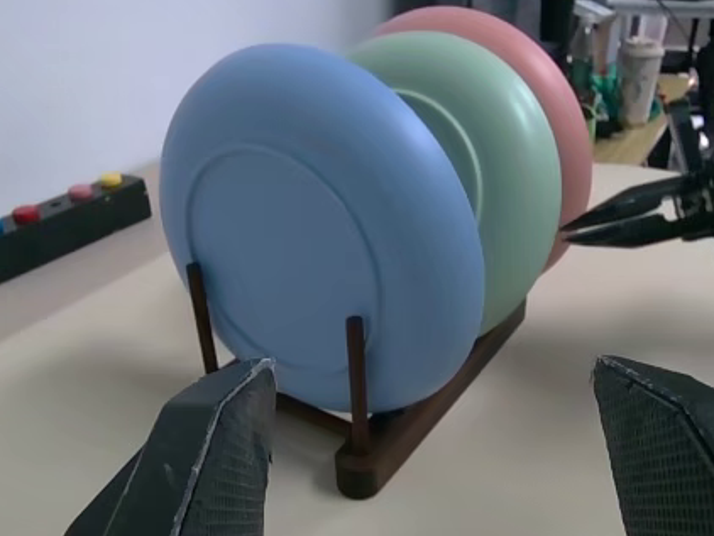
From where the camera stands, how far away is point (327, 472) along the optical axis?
304mm

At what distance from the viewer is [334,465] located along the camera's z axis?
0.31 meters

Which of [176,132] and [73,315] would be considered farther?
[73,315]

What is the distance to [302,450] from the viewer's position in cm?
31.7

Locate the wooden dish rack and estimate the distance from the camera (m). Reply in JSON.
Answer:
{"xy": [415, 423], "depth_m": 0.314}

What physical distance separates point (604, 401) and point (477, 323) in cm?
17.4

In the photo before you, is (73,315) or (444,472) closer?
(444,472)

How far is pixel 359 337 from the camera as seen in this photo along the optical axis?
27.3 centimetres

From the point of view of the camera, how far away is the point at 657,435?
0.08m

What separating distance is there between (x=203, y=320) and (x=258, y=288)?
0.145 feet

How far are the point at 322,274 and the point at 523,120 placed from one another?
0.383 feet

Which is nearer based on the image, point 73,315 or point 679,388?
point 679,388

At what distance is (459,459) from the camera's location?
309 millimetres

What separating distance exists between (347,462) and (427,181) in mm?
129

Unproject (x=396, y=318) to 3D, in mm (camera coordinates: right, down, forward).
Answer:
(16, 21, 264)

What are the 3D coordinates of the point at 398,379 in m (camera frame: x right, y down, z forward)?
(0.018, 0.048, 0.281)

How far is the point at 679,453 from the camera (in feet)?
0.23

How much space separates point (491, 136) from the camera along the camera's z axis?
302 millimetres
